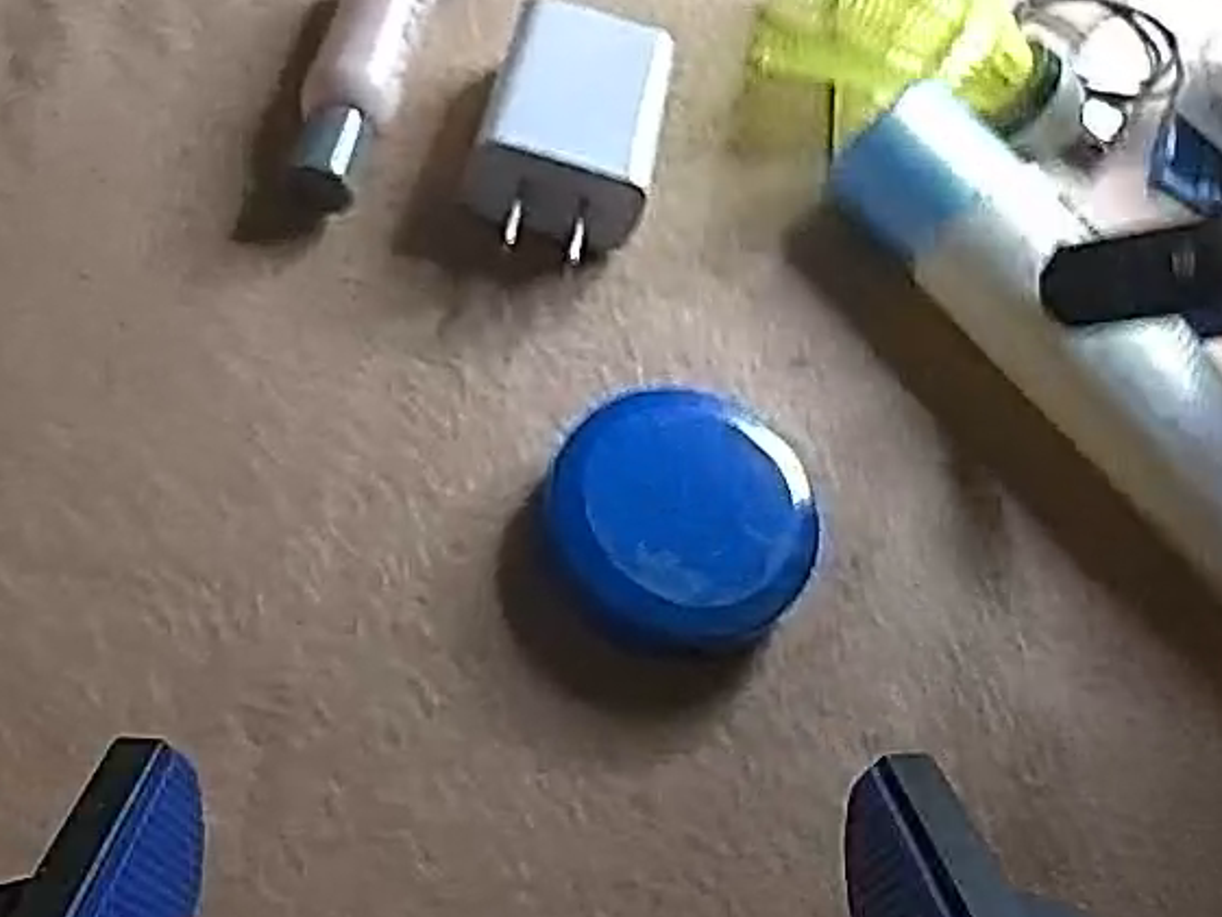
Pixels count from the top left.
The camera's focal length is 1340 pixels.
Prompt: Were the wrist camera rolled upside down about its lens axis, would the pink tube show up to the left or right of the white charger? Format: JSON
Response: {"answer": "right"}

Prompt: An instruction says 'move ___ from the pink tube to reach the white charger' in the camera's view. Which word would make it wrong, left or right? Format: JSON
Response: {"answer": "left"}

